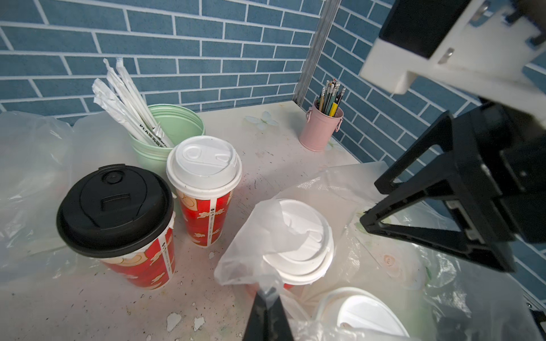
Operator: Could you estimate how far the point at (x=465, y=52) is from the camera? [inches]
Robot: About 3.2 in.
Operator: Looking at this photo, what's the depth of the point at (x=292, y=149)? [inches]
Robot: Close to 22.9 in.
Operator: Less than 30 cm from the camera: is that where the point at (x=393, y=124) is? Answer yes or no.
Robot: no
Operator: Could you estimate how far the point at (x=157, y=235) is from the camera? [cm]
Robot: That's 18.0 cm.
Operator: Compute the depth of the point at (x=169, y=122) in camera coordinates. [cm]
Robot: Around 32.2 cm.
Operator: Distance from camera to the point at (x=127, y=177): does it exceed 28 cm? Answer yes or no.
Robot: no
